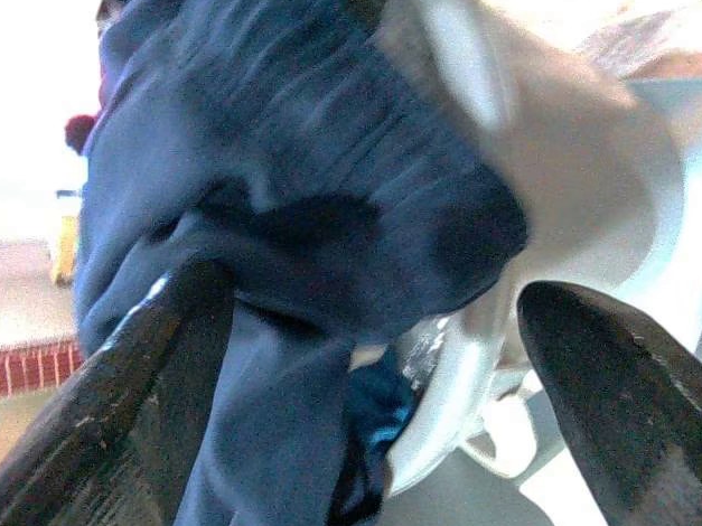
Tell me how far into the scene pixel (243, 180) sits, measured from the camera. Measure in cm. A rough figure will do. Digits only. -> 11
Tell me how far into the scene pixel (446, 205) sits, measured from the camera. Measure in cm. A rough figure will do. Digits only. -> 10
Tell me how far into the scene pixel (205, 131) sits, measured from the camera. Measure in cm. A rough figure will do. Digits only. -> 11
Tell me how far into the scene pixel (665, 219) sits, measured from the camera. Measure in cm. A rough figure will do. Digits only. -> 35
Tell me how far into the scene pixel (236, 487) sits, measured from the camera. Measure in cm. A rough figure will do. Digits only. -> 12
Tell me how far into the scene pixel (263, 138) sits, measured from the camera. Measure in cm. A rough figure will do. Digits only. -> 11
